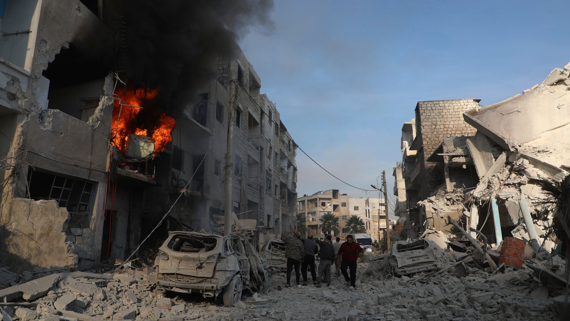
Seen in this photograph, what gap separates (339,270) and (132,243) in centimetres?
769

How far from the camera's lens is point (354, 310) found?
6.01 meters

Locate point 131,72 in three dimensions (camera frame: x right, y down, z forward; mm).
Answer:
(-5239, -3002, 12438)

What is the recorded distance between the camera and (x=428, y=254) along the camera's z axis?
34.6 feet

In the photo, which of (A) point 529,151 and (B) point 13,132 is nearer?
(B) point 13,132

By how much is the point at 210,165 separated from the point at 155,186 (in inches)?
164

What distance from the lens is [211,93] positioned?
64.1ft

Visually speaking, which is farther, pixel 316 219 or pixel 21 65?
pixel 316 219

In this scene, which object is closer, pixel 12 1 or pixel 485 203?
pixel 12 1

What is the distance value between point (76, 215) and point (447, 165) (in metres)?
20.0

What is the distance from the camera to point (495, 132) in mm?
17797

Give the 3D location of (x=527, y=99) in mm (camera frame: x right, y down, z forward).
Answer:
(12186, -3048, 18281)

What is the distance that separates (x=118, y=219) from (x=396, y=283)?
30.9ft

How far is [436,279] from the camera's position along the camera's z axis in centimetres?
955

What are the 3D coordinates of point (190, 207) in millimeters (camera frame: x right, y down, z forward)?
(-4622, 2314, 17797)

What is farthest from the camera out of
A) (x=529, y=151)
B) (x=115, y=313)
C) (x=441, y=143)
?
(x=441, y=143)

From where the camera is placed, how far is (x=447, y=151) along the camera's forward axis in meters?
22.1

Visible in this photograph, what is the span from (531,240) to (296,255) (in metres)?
7.37

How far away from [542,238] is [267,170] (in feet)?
65.8

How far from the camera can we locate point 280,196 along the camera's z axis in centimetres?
3416

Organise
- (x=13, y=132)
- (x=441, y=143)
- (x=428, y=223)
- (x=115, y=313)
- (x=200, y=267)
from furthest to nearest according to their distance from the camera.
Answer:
(x=441, y=143) → (x=428, y=223) → (x=13, y=132) → (x=200, y=267) → (x=115, y=313)

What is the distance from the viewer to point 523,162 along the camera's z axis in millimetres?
15922

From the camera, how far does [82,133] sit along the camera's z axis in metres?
10.4
